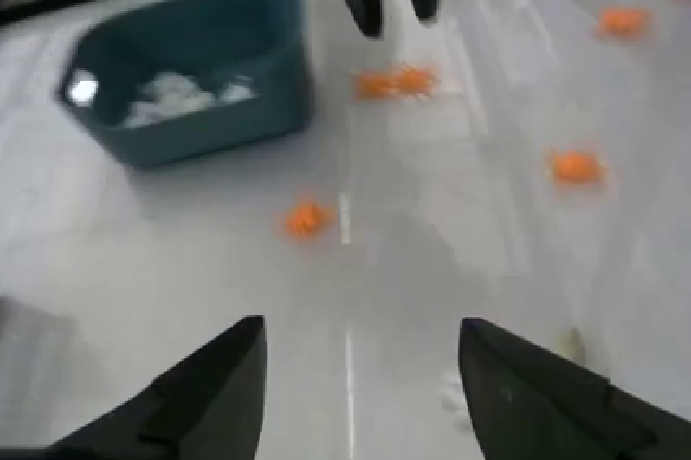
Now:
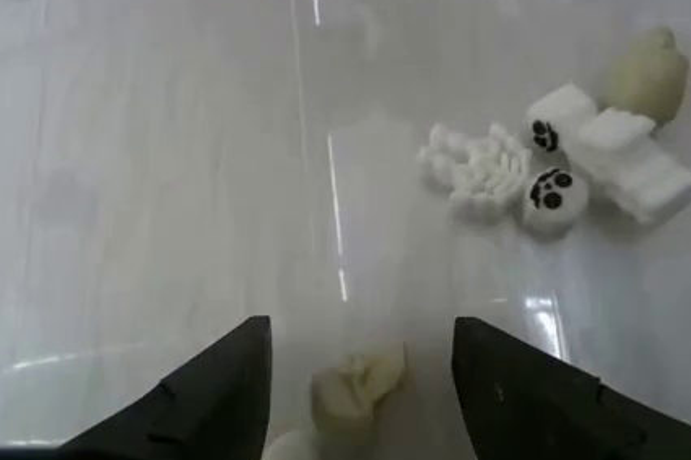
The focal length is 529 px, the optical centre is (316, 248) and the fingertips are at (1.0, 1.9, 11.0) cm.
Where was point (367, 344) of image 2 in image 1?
out of view
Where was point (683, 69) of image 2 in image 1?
[582, 354]
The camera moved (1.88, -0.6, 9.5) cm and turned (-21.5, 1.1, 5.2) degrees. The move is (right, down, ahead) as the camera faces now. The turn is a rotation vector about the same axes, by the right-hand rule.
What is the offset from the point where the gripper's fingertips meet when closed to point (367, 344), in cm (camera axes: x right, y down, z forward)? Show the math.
Match in image 1: out of view, so can't triangulate
Estimated depth ≈ 11.3 cm
Right of the camera = (x − centre x) × depth ÷ focal length = (367 − 316) × 11.3 ÷ 529 = 1.1 cm
Down from the camera = (y − centre y) × depth ÷ focal length = (344 − 248) × 11.3 ÷ 529 = 2.1 cm
Offset = (right, down, depth) − fingertips = (1.1, 2.1, 11.3) − (1.0, 1.9, 11.0) = (0.1, 0.2, 0.3) cm
Is that point where the fingertips would close? yes
